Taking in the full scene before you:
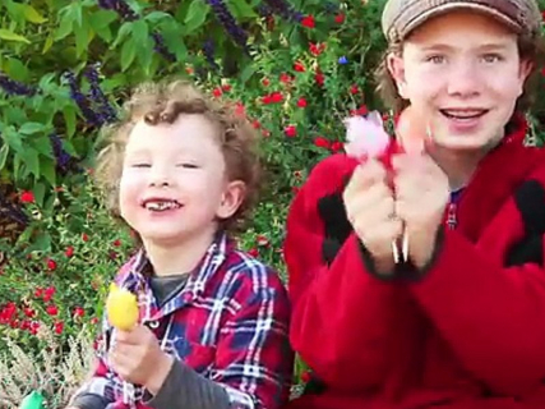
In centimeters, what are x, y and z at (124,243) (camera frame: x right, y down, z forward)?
(-42, 11, 385)

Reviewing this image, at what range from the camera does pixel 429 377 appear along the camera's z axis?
2466mm

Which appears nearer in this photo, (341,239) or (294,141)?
(341,239)

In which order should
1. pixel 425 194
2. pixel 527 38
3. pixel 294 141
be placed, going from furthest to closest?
1. pixel 294 141
2. pixel 527 38
3. pixel 425 194

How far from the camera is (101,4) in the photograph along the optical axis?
4.17 meters

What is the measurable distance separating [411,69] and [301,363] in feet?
3.31

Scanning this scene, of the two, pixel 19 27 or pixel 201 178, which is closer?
pixel 201 178

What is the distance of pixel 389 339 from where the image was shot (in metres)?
2.37

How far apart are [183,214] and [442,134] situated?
0.51 metres

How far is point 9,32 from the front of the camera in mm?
4381

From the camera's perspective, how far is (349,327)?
2.32 metres

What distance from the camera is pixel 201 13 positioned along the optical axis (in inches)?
165

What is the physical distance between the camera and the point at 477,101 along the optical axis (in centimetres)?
238

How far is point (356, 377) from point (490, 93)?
0.55m

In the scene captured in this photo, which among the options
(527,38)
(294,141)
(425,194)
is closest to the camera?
(425,194)

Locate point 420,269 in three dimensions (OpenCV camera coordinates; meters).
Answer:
(0.23, 0.10, 2.16)

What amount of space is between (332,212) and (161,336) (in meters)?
0.40

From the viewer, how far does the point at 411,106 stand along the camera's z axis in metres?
2.46

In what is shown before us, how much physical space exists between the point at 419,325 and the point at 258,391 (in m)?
0.32

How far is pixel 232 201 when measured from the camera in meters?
2.66

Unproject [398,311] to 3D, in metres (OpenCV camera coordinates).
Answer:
(0.22, 0.18, 2.33)

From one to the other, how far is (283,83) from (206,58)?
433 mm
